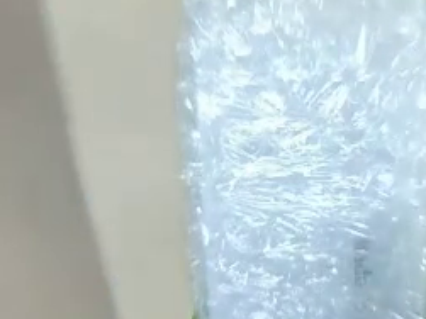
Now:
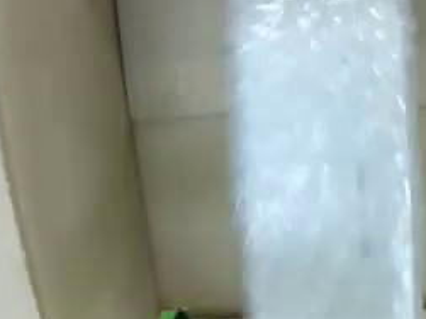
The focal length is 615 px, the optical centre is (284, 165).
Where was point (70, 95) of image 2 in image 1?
out of view
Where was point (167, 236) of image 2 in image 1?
hidden
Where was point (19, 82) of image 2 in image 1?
out of view
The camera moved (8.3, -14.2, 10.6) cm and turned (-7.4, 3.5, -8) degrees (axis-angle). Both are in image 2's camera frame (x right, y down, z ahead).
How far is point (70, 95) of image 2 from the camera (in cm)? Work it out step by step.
Same point in image 1: out of view, so can't triangulate
Estimated depth ≈ 20.3 cm
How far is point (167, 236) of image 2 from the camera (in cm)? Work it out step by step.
Same point in image 1: hidden, so can't triangulate
Estimated depth ≈ 27.5 cm
